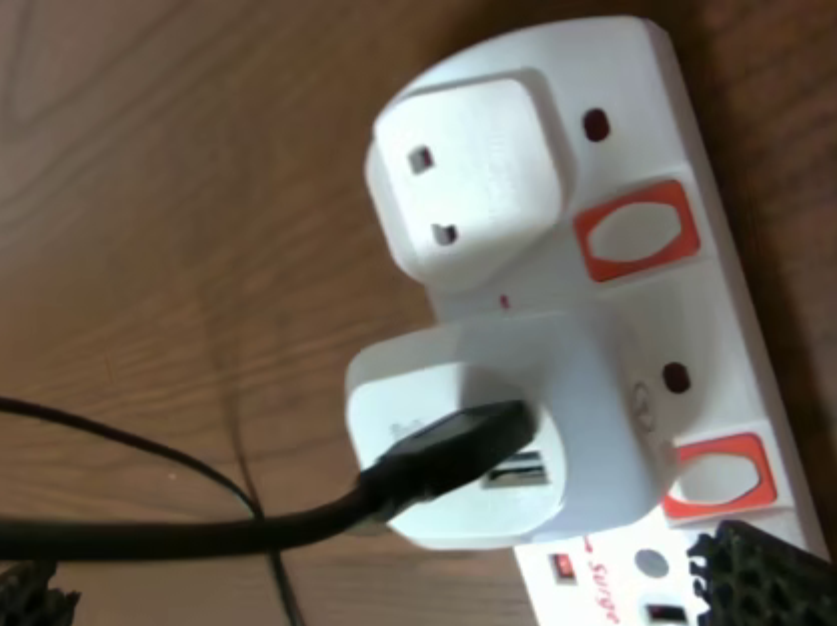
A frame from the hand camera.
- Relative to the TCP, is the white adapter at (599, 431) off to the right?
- Yes.
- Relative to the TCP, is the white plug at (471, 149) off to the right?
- Yes.
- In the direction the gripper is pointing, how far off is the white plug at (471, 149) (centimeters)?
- Approx. 7.7cm.
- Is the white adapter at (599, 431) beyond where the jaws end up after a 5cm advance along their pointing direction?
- No.
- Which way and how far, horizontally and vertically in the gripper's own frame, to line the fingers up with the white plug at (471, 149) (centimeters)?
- Right 2.5cm / up 5.4cm.
